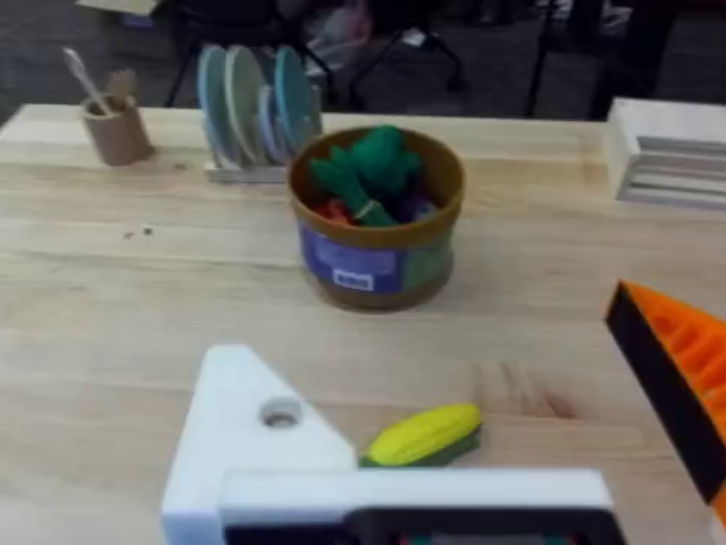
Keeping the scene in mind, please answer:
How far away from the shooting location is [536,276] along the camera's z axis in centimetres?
48.8

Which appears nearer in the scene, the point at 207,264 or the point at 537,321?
the point at 537,321

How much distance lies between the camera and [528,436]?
0.382 meters

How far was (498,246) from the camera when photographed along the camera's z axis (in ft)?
1.693

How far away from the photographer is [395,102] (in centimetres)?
248.5

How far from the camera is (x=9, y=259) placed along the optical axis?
51.0 centimetres

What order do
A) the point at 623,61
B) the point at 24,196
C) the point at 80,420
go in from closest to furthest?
the point at 80,420 < the point at 24,196 < the point at 623,61

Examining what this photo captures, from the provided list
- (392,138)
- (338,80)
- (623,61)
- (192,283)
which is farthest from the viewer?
(338,80)

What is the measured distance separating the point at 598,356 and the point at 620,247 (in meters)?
0.134

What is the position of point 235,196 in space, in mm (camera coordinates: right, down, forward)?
(-133, -79, 572)

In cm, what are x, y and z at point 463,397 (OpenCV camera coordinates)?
(7.4, 9.2, 40.5)

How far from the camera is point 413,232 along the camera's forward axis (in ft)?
1.281

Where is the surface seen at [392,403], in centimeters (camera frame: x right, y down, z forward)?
(2.2, 9.6, 40.2)

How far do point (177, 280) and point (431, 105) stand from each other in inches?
85.39

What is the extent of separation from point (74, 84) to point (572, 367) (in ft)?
9.509

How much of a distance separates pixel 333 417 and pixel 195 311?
156 mm

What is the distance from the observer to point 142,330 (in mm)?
450

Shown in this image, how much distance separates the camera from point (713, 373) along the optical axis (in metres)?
0.131

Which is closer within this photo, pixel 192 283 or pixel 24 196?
pixel 192 283

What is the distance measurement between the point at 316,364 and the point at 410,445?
0.361 ft

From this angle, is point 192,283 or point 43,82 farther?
point 43,82

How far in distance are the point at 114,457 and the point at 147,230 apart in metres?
0.236

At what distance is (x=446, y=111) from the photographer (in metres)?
2.424
